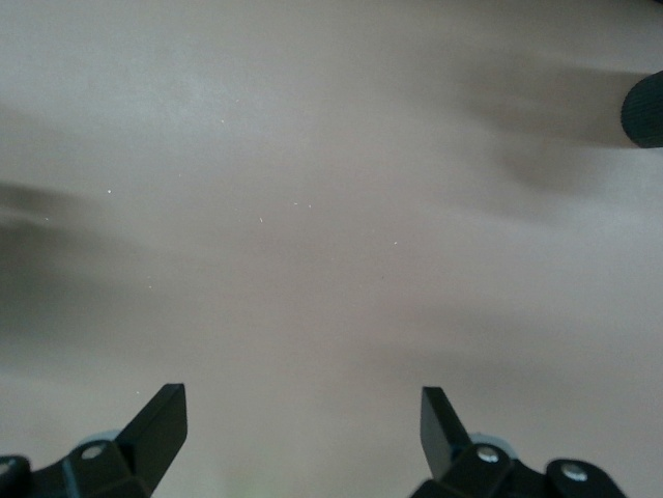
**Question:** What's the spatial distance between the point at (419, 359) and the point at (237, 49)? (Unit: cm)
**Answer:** 50.4cm

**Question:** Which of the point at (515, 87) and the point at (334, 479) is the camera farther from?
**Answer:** the point at (334, 479)

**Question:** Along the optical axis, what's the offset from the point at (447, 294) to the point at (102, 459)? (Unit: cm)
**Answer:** -47.2cm

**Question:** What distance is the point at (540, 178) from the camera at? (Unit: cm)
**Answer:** 54.6cm

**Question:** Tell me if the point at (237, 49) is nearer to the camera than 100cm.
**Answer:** yes

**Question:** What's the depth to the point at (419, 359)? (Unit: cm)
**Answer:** 59.6cm

